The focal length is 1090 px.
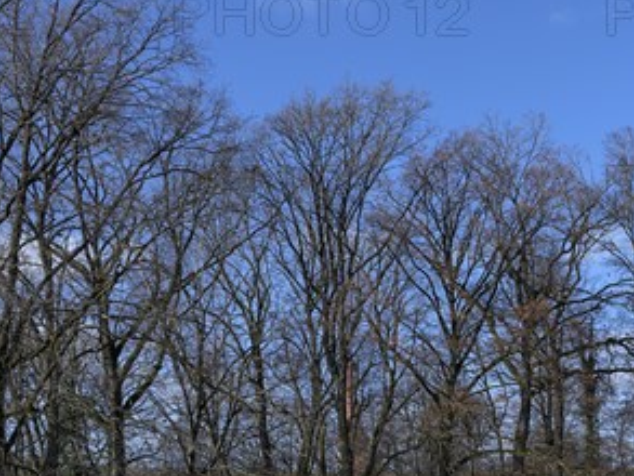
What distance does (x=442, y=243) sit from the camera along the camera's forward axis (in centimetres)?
4224

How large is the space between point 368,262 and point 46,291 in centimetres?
1842

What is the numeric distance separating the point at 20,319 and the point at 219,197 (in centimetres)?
720

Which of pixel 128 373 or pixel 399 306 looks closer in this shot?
pixel 128 373

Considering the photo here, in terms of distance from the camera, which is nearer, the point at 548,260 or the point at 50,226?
the point at 50,226

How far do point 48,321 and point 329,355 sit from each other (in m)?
16.6

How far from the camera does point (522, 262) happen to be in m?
41.5

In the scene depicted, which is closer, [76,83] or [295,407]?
[76,83]

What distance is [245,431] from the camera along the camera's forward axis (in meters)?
40.3

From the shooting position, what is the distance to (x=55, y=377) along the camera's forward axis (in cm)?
2393

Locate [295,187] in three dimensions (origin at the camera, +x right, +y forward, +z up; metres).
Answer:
(-0.82, 42.21, 1.97)

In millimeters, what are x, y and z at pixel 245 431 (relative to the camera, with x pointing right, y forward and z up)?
(-2621, 40321, -7155)

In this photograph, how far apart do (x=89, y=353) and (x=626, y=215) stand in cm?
2539

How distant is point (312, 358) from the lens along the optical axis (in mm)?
40591

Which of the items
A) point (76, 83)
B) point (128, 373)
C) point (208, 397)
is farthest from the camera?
point (208, 397)

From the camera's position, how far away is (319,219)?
41864 millimetres

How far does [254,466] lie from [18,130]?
1946cm

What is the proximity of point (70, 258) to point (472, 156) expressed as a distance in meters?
21.4

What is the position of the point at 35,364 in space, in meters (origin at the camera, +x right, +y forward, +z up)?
(-6.31, 24.86, -2.85)

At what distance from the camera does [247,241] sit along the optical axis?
36.6 m

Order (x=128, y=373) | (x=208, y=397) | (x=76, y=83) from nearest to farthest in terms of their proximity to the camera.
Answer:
(x=76, y=83)
(x=128, y=373)
(x=208, y=397)

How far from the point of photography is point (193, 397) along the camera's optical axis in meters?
39.8

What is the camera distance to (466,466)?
4352 cm
